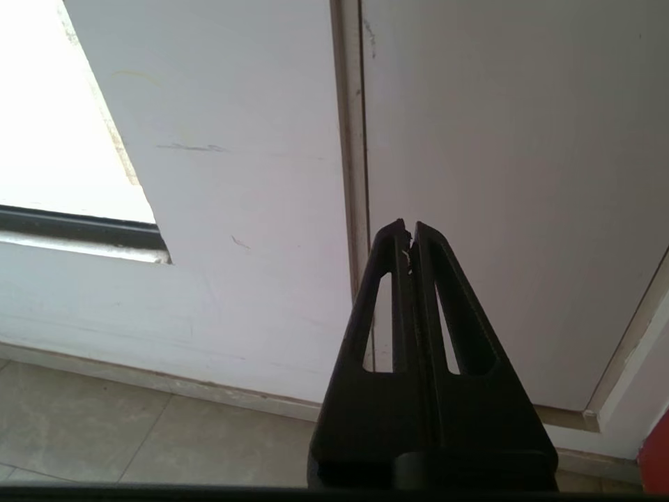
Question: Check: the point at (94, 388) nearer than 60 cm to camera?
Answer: No.

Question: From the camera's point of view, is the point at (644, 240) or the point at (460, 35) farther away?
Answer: point at (644, 240)

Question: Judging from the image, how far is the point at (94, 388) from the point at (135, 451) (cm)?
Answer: 27.3

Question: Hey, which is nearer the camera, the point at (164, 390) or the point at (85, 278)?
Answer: point at (85, 278)

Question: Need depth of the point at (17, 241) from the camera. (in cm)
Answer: 109.5

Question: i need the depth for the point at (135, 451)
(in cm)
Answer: 122.3

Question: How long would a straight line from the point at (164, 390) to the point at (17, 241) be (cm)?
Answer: 54.7

